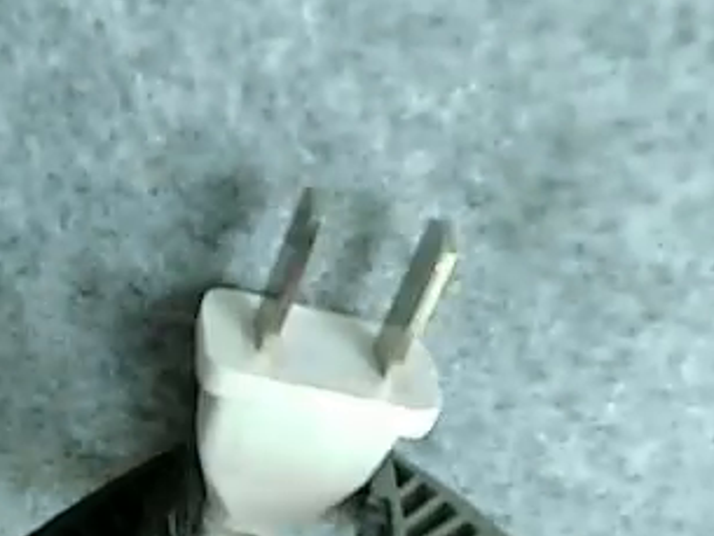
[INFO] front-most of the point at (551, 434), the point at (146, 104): The point at (146, 104).
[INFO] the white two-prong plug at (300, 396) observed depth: 11.3 centimetres.
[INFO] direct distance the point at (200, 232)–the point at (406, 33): 3.2 centimetres.
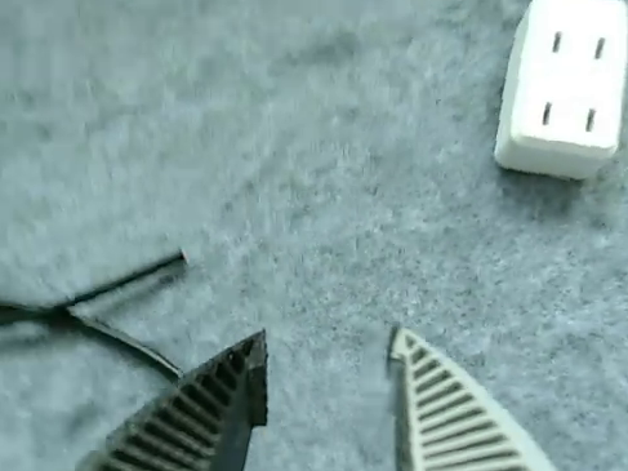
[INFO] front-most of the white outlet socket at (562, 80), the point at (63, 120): The white outlet socket at (562, 80).
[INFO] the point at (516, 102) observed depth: 17.1 centimetres.
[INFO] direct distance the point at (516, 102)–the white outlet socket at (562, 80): 1.4 centimetres.
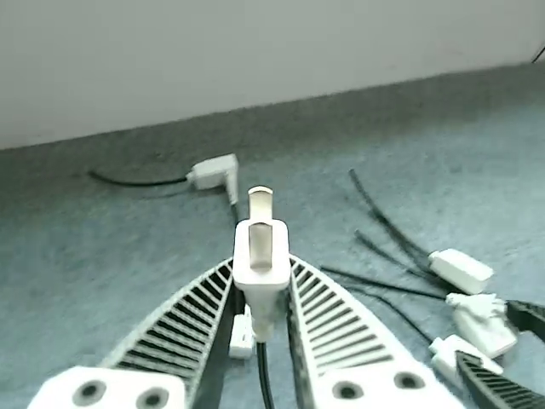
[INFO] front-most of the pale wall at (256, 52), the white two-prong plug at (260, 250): The white two-prong plug.
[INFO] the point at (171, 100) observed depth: 50.0 centimetres.
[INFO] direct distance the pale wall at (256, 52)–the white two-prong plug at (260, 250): 42.6 centimetres.
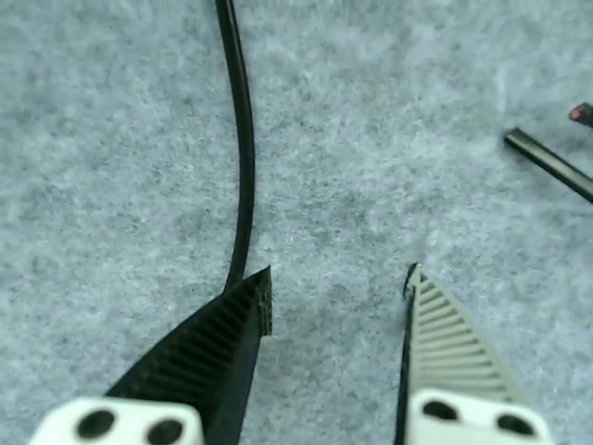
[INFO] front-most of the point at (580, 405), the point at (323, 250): The point at (323, 250).
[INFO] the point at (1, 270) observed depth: 13.7 centimetres.
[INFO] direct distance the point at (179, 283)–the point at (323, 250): 4.9 centimetres.
